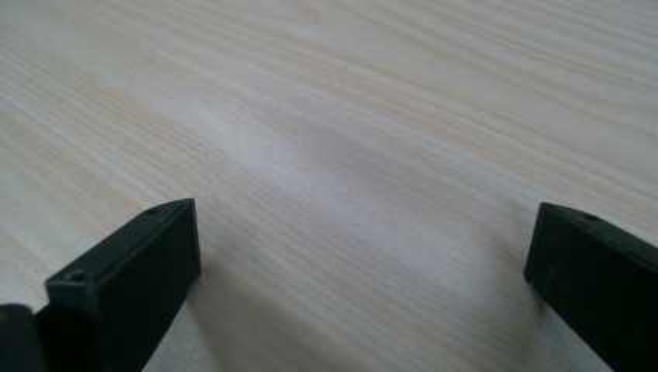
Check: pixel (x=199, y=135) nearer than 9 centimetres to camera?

No

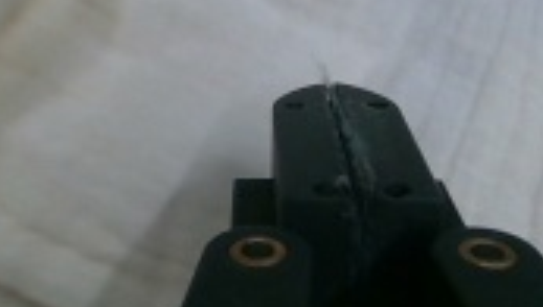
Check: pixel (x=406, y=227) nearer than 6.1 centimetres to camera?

No

